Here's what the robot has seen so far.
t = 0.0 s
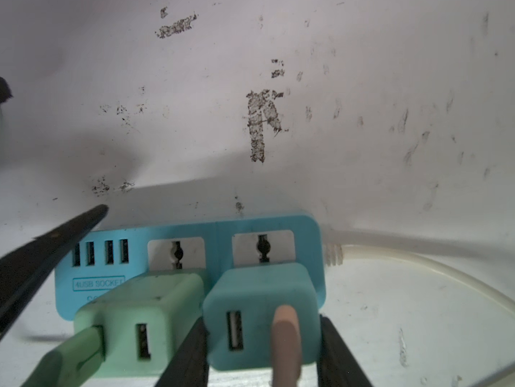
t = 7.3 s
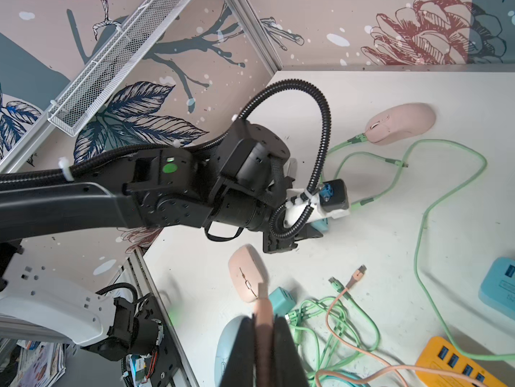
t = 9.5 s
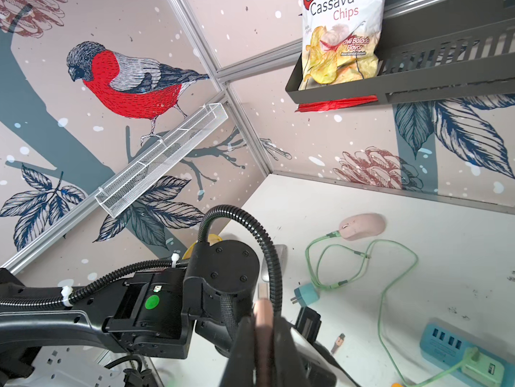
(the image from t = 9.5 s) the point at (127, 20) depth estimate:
0.686 metres
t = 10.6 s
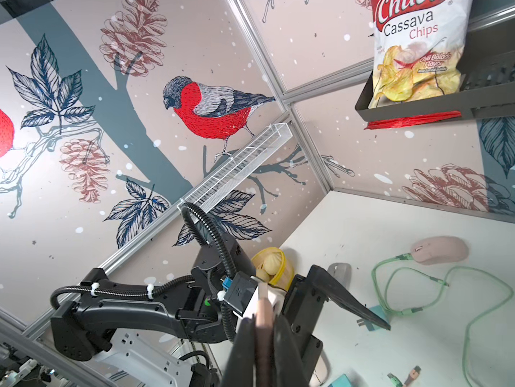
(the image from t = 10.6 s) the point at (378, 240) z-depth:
0.707 metres
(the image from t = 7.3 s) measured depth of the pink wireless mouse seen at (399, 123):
0.416 metres
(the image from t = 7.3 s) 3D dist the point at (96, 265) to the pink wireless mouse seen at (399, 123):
0.854 metres
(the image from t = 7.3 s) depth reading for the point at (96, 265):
0.736 metres
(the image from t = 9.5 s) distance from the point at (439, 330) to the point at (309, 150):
0.589 metres
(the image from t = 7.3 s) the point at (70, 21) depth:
0.536 metres
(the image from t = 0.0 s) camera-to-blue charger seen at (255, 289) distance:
0.084 metres
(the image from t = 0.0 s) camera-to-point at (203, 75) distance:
0.171 metres
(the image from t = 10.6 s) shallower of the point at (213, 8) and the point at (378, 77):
The point at (378, 77)
